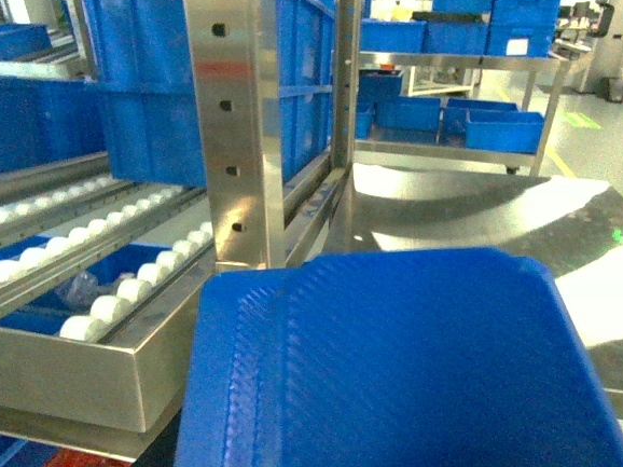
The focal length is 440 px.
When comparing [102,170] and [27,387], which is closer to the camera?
[27,387]

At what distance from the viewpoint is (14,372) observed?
31.2 cm

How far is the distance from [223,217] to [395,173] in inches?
26.19

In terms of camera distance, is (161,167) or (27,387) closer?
(27,387)

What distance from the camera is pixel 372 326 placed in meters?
0.08

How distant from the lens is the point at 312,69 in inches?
35.45

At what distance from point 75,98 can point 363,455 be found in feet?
3.28

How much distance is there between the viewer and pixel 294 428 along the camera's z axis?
0.211 feet

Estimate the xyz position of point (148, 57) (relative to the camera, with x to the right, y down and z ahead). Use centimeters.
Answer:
(-26.1, -28.1, 71.4)

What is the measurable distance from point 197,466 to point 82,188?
31.61 inches

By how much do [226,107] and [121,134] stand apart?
533 millimetres

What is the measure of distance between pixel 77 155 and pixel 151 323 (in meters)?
0.73

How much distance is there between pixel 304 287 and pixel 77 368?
278mm

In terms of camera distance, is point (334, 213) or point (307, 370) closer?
point (307, 370)

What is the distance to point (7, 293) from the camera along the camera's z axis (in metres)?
0.43

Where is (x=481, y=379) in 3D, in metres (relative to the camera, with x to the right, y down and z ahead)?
(0.027, 0.023, 0.068)

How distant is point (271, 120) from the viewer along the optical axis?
344mm

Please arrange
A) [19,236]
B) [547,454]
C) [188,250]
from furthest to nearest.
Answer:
1. [19,236]
2. [188,250]
3. [547,454]

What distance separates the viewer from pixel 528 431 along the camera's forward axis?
6.2 centimetres

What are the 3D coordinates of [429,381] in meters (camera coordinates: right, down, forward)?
(0.019, 0.024, 0.069)

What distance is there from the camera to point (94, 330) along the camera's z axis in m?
0.31

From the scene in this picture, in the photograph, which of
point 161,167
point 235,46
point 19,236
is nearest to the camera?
point 235,46

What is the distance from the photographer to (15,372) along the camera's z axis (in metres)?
0.31
